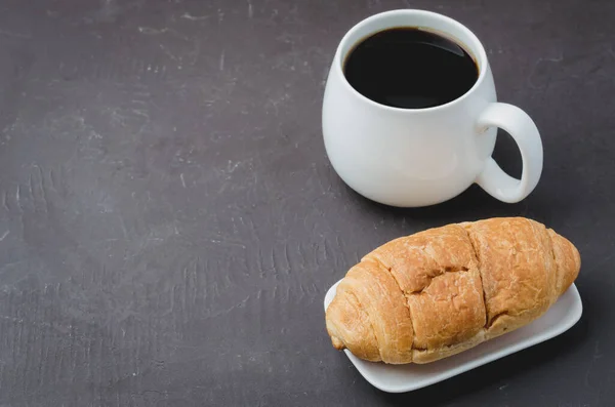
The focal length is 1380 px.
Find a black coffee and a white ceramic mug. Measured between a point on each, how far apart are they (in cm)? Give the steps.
Black coffee: at (410, 69), depth ≈ 78.9 cm
White ceramic mug: at (426, 132), depth ≈ 76.5 cm
Gap in the image plane ≈ 3.8 cm
Depth gap = 78.9 - 76.5 = 2.4 cm
Total distance = √(gap in the image plane² + depth gap²) = √(3.8² + 2.4²) = 4.5 cm
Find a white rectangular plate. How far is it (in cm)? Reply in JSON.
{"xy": [473, 355], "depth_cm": 75.1}
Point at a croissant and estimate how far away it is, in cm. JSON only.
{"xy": [449, 289], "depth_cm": 72.7}
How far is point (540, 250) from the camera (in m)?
0.742
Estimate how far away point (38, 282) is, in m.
0.809
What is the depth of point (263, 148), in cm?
87.1
